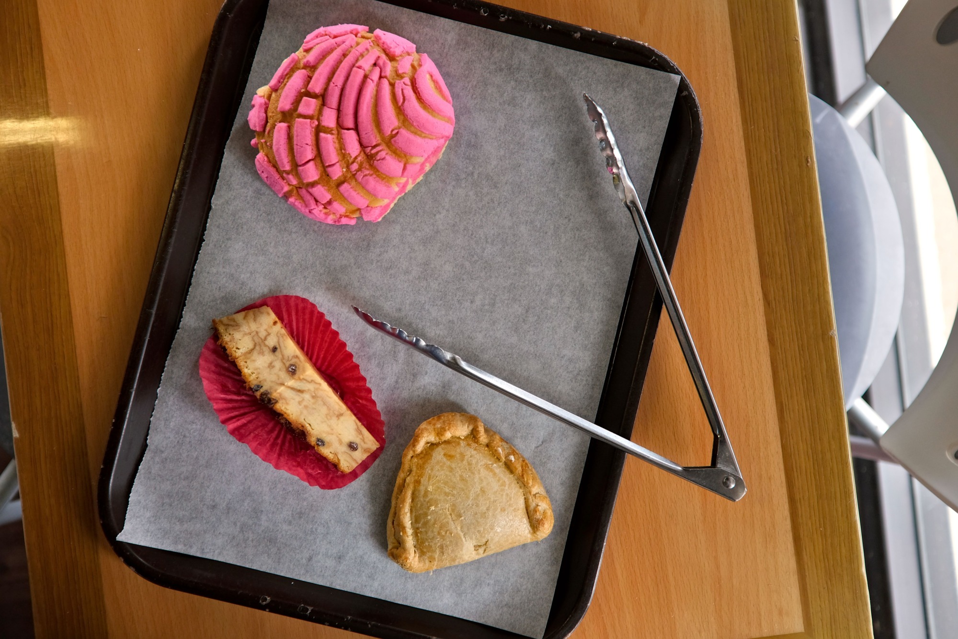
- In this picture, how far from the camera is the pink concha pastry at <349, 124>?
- The camera is 51.6 centimetres from the pink concha pastry at <349, 124>.
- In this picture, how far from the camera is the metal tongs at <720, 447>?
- The camera is 54.2 centimetres from the metal tongs at <720, 447>.
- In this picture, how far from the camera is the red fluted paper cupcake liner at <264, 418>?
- The camera is 53.9 centimetres from the red fluted paper cupcake liner at <264, 418>.
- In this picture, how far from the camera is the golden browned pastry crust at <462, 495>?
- The camera is 54.3 centimetres from the golden browned pastry crust at <462, 495>.
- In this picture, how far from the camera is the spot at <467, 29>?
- The camera is 55.6 centimetres from the spot at <467, 29>.
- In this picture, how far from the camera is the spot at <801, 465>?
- The camera is 56.8 centimetres from the spot at <801, 465>.
